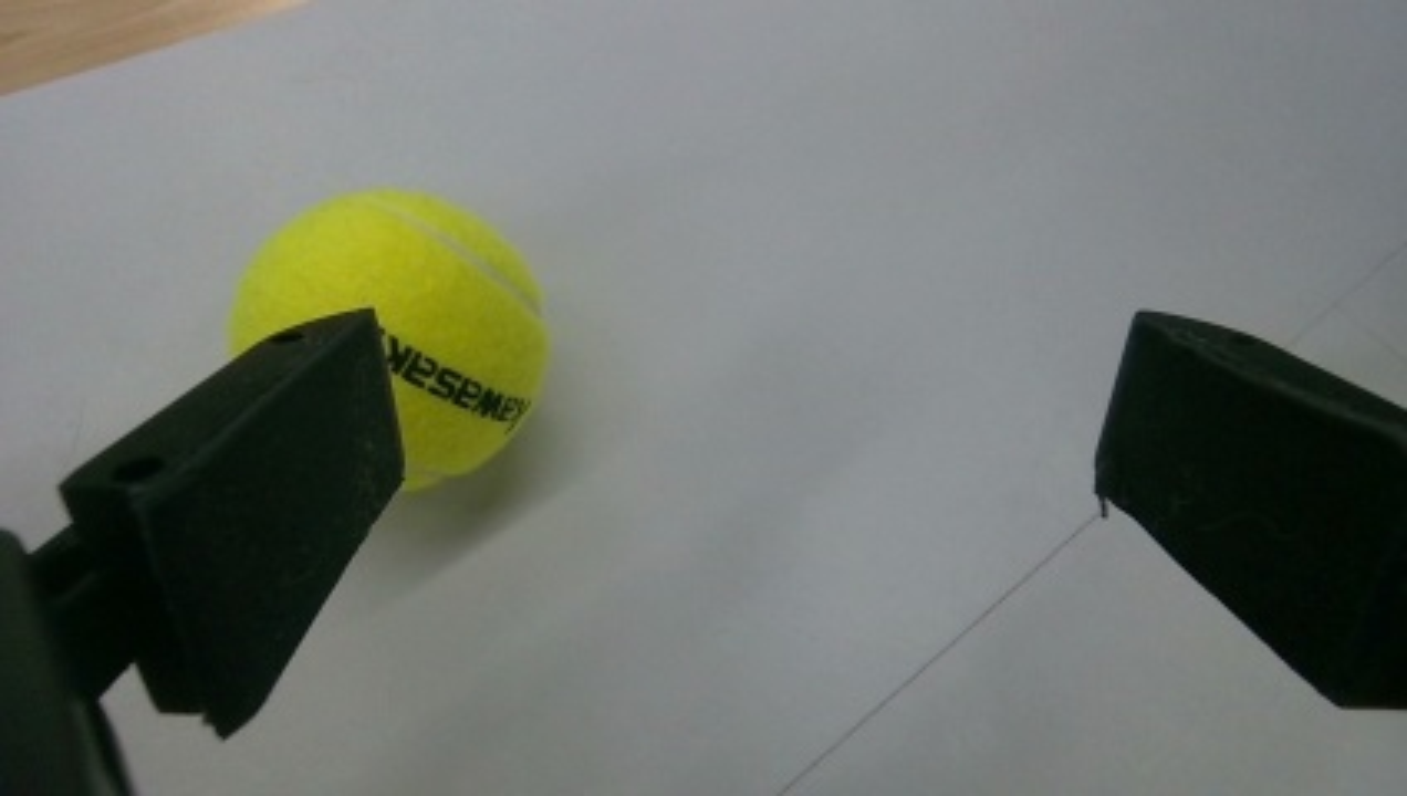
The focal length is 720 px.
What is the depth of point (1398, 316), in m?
0.24
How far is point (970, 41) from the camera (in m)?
0.28
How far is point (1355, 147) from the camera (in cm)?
27.9
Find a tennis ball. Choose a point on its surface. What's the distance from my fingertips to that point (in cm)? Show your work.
Where the fingertips would meet: pixel (734, 367), depth ~ 10.8 cm
Tennis ball: pixel (389, 253), depth ~ 13.6 cm
Ahead = object depth - fingertip depth = 13.6 - 10.8 = 2.8 cm
Right of the fingertips ~ -6.4 cm
Down from the fingertips ~ -2.3 cm
Distance = sqrt(ahead**2 + right**2 + down**2) = sqrt(2.8**2 + (-6.4)**2 + (-2.3)**2) = 7.4 cm
